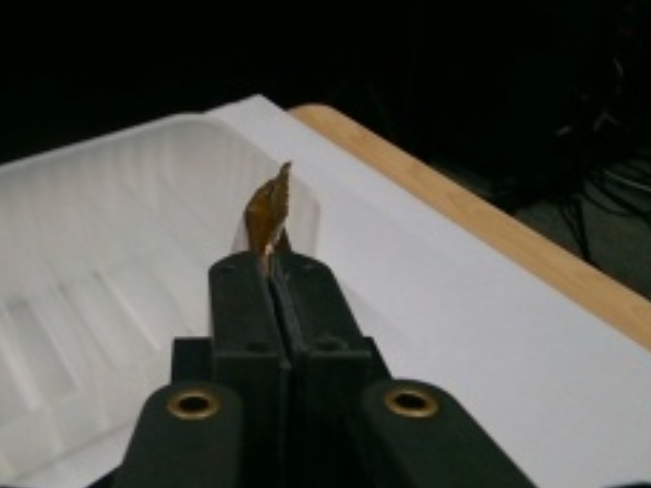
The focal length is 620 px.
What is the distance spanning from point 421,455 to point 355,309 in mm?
336

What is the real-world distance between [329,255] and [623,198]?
156.8 centimetres

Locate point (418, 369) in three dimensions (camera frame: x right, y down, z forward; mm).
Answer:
(51, 72, 370)

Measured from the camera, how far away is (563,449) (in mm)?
343

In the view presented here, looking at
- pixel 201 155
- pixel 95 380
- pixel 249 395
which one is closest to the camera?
pixel 249 395

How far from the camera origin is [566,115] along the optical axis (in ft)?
5.32

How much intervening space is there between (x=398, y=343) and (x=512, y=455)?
8.5 cm

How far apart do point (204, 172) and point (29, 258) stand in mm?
126

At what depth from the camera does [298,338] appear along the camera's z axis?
0.267 ft

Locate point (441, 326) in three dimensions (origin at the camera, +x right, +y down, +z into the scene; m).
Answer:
(0.068, 0.051, 0.398)

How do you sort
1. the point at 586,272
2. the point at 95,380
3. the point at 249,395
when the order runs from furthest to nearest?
1. the point at 586,272
2. the point at 95,380
3. the point at 249,395

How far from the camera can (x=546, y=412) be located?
14.15 inches

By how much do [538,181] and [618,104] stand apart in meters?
0.33

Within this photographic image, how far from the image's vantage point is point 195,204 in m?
0.43

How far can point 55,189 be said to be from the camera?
0.35 m

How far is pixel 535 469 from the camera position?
0.33m

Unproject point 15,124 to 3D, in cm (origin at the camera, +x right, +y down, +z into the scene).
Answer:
(-61.7, -24.2, 115.9)

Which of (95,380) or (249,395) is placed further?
(95,380)

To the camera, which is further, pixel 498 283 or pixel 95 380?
pixel 498 283

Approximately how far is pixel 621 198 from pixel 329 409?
6.185 feet

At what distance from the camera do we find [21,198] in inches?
13.46

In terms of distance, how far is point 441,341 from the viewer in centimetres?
39.0

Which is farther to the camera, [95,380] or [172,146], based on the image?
[172,146]
